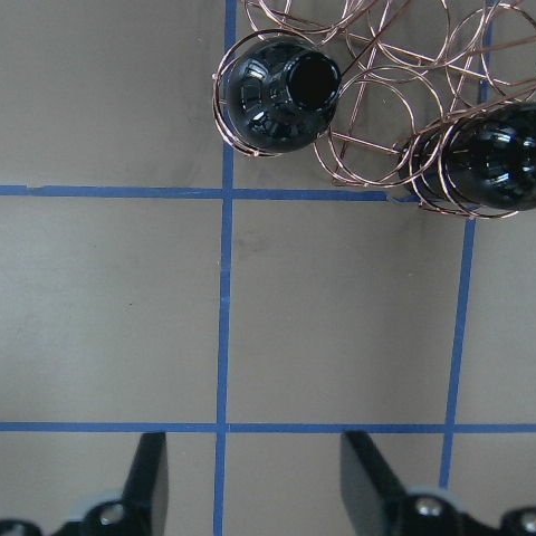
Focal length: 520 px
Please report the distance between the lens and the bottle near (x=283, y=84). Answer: Approx. 241 mm
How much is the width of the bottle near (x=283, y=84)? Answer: Approx. 70 mm
